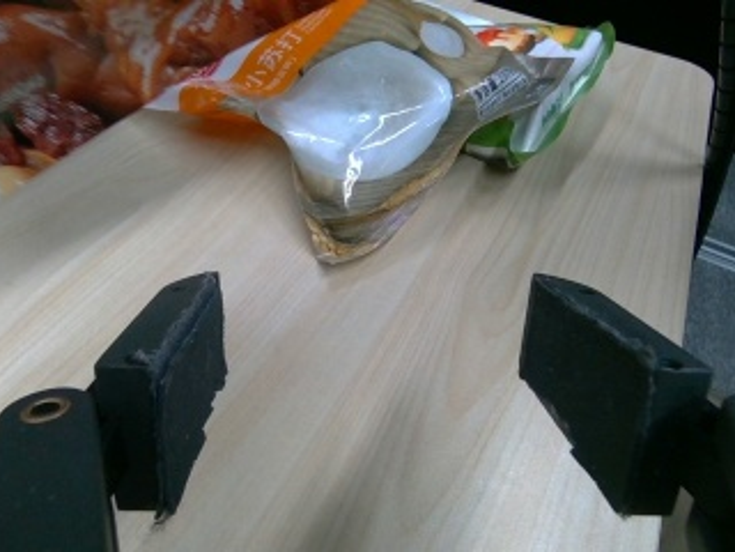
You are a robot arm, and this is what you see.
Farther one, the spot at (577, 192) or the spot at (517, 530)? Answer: the spot at (577, 192)
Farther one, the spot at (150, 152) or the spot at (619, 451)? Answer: the spot at (150, 152)
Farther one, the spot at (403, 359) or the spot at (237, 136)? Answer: the spot at (237, 136)
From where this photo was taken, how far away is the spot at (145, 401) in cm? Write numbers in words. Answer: six centimetres
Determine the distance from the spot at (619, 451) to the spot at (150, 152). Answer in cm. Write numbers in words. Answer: twenty-four centimetres
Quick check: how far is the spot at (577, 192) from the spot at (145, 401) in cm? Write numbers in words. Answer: twenty-five centimetres
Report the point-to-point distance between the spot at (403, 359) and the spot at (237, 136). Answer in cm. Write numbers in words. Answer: fifteen centimetres
